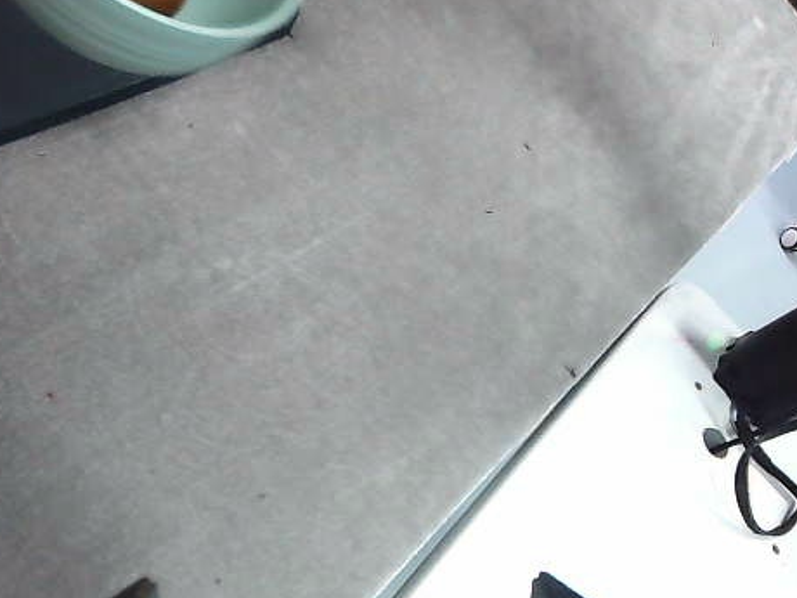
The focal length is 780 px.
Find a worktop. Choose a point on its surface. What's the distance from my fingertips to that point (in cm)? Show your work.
Where the fingertips would meet: at (354, 597), depth ≈ 12.3 cm
Worktop: at (265, 338), depth ≈ 35.9 cm
Forward = object depth - fingertip depth = 35.9 - 12.3 = 23.6 cm
Right of the fingertips ≈ -3.8 cm
Down from the fingertips ≈ -6.2 cm
Distance = √(forward² + right² + down²) = √(23.6² + (-3.8)² + (-6.2)²) = 24.7 cm
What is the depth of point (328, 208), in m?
0.41
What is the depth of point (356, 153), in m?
0.43
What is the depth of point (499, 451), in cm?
39.7
